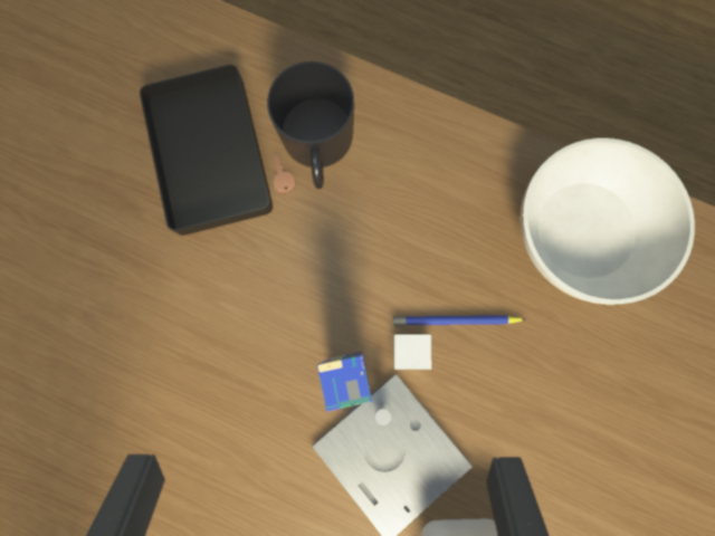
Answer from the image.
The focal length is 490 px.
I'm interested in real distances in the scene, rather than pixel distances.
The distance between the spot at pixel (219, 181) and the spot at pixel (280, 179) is 7.2 centimetres.
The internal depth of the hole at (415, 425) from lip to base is 0.5 centimetres.
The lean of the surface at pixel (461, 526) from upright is 0°.
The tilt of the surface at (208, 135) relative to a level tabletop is 0°.
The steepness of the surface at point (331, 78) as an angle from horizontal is 89°.
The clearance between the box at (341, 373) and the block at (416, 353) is 3.0 centimetres.
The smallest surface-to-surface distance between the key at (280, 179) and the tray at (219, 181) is 0.7 centimetres.
